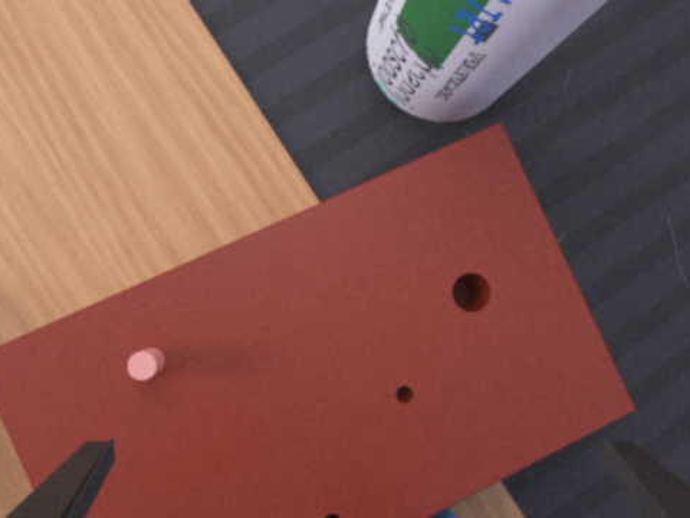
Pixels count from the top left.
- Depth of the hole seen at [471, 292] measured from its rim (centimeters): 2.2 centimetres
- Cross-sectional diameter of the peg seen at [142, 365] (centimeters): 0.7 centimetres
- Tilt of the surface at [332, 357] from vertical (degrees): 90 degrees
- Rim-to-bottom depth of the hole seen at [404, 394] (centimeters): 0.9 centimetres
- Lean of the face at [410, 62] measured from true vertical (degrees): 0 degrees
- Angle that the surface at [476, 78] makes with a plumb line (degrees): 0 degrees
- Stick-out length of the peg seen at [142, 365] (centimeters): 1.4 centimetres
